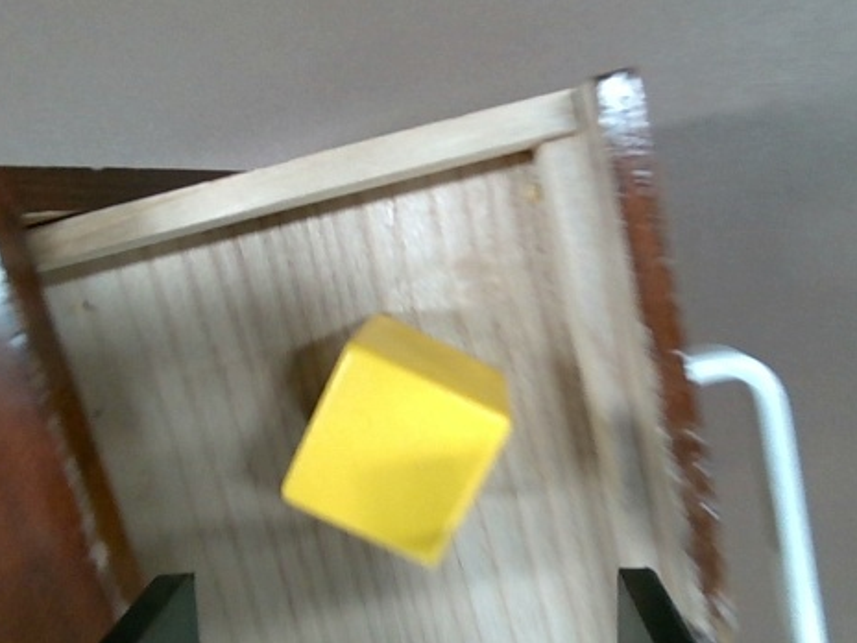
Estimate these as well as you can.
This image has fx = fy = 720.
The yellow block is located 3.4 centimetres from the end effector's fingertips.
